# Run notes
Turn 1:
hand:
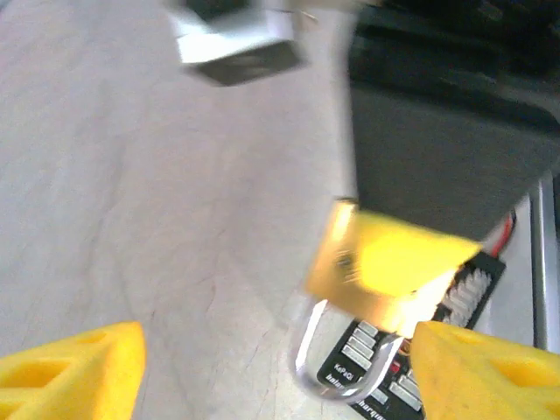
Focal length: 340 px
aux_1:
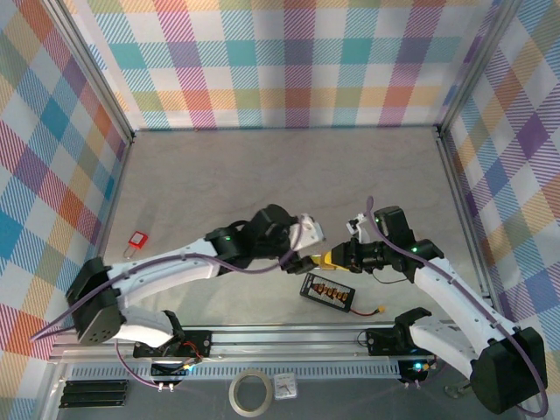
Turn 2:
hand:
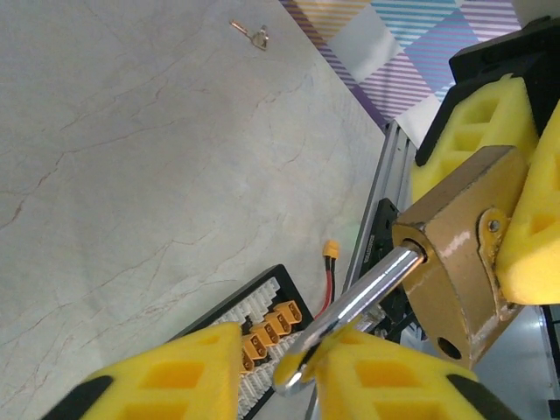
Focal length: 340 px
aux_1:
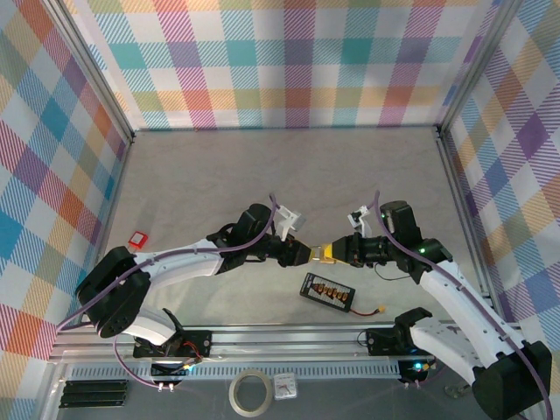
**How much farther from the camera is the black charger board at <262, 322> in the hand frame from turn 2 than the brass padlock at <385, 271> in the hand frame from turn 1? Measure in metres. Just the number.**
0.126

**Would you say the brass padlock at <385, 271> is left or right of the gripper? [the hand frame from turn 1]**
right

